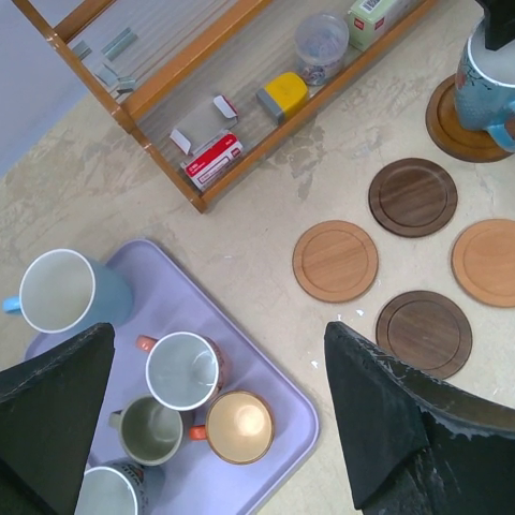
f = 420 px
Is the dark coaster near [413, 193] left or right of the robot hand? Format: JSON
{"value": "right"}
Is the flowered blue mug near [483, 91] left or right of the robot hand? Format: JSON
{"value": "right"}
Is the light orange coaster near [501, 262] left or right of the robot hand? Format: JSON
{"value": "right"}
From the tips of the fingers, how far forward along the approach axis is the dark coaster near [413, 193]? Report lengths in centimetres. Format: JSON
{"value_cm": 27.1}
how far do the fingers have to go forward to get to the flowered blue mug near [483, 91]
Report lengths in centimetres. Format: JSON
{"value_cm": 27.3}
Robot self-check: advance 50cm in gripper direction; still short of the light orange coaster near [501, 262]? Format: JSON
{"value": false}
